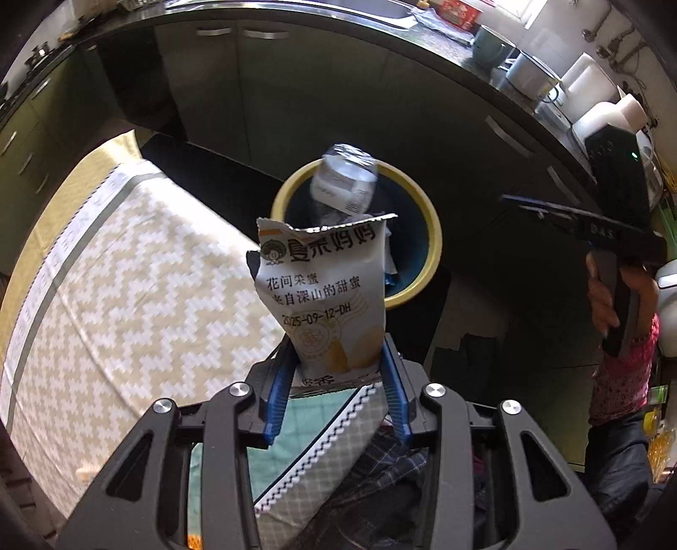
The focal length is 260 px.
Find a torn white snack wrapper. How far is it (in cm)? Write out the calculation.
Location: (318, 279)
Endpoints: (262, 300), (383, 300)
Span in the image = 383 - 262 = 121 px
Actual span ≈ 4.3 cm
Distance from the camera = focal length * actual span / span in the image = 260 * 4.3 / 121 = 9.2 cm
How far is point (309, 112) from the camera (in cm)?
60.7
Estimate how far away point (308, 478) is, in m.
0.195
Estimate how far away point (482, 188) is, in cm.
56.9
